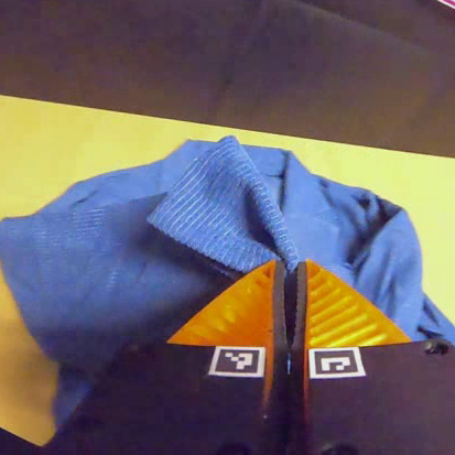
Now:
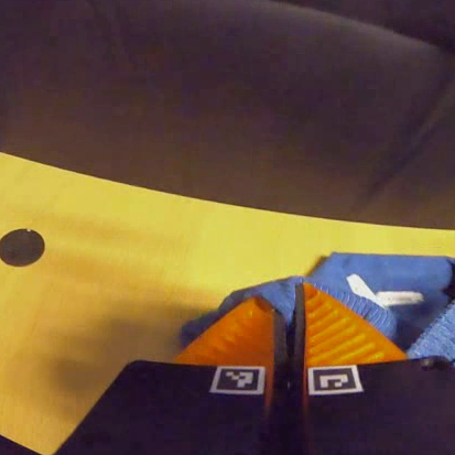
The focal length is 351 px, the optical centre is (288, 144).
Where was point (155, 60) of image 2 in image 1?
[64, 2]
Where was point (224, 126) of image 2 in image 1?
[106, 45]
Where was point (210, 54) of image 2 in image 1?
out of view
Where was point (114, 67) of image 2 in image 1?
[39, 8]
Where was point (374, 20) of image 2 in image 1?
out of view
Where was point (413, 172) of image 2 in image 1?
[245, 81]
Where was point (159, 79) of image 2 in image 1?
[66, 15]
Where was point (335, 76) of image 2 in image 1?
[174, 8]
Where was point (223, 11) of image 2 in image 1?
out of view
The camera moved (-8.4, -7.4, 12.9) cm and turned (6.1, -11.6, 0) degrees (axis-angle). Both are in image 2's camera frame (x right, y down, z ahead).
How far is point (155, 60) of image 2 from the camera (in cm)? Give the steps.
In image 1: (64, 2)
Lens distortion: too large to triangulate
Estimated depth: about 23.7 cm
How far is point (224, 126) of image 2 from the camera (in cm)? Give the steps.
In image 1: (106, 45)
Lens distortion: too large to triangulate
Estimated depth: about 28.1 cm
